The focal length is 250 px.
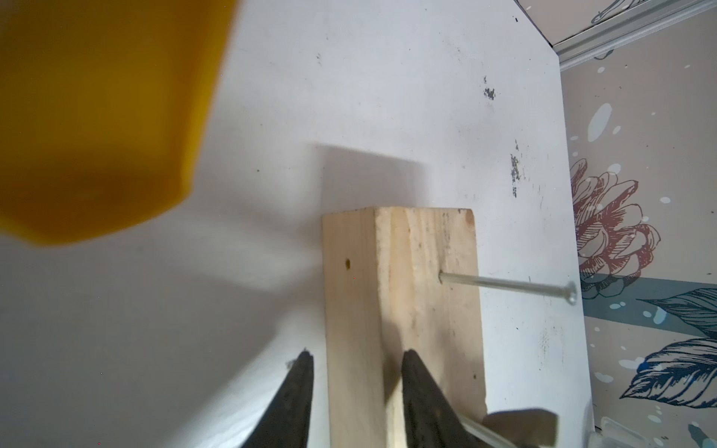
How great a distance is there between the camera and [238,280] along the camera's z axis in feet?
0.325

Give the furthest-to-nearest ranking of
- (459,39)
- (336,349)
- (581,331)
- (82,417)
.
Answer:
(581,331) → (459,39) → (336,349) → (82,417)

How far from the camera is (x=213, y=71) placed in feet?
0.319

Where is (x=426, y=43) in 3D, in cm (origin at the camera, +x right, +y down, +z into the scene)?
(5.4, -12.7, 19.5)

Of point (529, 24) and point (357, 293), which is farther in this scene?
point (529, 24)

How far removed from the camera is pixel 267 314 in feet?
0.345

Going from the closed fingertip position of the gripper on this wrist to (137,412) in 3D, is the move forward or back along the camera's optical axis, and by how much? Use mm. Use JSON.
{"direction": "back", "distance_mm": 17}

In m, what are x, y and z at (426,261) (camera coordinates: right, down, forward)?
(0.031, 0.018, 0.114)

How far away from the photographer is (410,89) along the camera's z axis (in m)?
0.178

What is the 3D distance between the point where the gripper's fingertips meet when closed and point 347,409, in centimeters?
3.0

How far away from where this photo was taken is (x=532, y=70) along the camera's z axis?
37.2 cm

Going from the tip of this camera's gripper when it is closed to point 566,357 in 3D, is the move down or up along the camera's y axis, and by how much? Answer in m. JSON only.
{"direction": "down", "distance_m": 0.149}

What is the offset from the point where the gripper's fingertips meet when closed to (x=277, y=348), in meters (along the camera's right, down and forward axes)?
(-0.034, 0.001, 0.012)

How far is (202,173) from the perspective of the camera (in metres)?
0.093

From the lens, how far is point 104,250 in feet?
0.248

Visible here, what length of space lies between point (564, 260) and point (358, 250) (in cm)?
46.3

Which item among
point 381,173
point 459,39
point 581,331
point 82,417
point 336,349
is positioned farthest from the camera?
point 581,331

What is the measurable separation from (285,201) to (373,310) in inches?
2.29

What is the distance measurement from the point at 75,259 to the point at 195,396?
0.056 m

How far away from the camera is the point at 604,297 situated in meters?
0.503

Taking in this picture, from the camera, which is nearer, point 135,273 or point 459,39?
point 135,273

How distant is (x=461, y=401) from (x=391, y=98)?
0.535 feet

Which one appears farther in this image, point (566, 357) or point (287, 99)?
point (566, 357)

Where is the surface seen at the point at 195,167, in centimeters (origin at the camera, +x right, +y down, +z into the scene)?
(-5.9, -1.8, 9.2)

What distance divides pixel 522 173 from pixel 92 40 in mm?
378

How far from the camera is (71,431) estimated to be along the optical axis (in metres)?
0.070

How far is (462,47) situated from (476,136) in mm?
78
